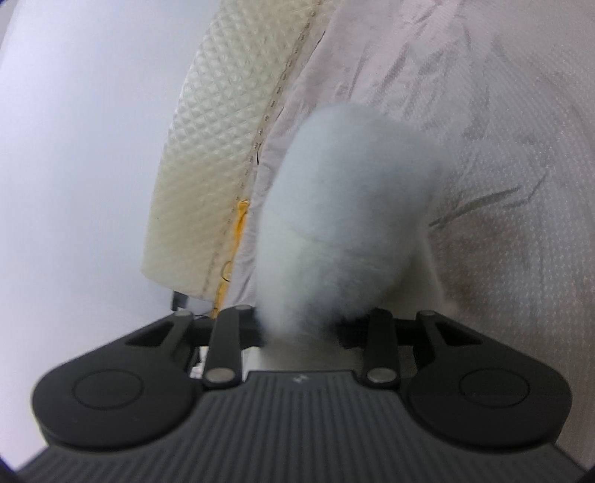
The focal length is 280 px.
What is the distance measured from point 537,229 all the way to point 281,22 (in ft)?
3.550

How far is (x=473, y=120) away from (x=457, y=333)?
260 millimetres

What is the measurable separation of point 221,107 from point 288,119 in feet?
1.322

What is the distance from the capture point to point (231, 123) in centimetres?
100.6

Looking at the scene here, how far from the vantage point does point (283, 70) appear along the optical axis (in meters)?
0.925

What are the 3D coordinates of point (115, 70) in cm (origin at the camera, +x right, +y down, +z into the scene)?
(-86.0, -74.3, 88.6)

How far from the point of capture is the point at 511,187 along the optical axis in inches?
7.04

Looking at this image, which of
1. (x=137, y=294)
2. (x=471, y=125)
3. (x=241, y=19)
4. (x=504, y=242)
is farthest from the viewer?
(x=137, y=294)

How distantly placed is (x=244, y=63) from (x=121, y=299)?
1.489 metres

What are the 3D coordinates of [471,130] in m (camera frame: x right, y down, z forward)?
(0.179, -0.106, 0.236)

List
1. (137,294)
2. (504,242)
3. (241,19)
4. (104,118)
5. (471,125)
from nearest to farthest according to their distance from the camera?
(504,242)
(471,125)
(241,19)
(104,118)
(137,294)

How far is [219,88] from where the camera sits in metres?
0.940

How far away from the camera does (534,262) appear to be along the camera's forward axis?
145 mm

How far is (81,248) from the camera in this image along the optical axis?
1.224 metres

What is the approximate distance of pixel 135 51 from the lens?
870 millimetres

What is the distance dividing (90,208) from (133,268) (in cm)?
41.6

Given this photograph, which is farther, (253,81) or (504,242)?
(253,81)

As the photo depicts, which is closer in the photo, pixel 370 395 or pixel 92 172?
pixel 370 395

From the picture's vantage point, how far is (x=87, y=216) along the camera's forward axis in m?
1.159

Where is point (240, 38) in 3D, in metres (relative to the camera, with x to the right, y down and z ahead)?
(-0.237, -0.744, 0.852)

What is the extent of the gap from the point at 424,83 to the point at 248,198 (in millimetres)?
916

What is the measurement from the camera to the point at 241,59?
2.933 feet
